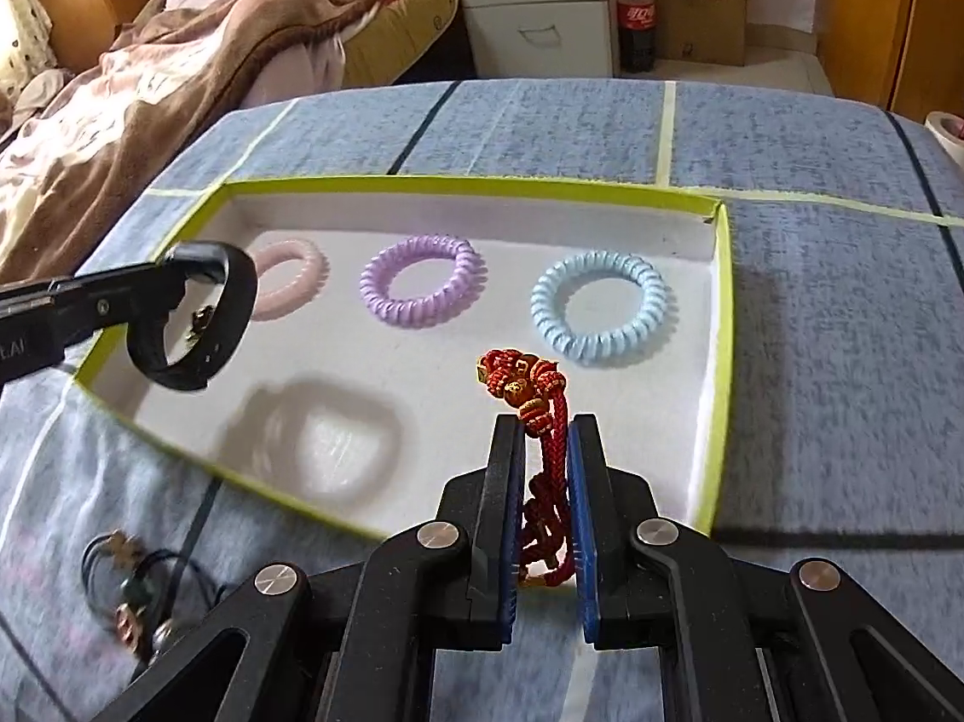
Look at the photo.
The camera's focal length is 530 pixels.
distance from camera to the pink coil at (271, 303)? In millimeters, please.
227mm, roughly.
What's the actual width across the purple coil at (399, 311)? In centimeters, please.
Maybe 5.2cm.
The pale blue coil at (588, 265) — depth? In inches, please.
Somewhere near 8.5in.
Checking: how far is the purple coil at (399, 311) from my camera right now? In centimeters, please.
21.1cm from the camera.
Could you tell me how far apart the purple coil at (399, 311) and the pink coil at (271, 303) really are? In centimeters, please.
About 7.2cm, straight-line.
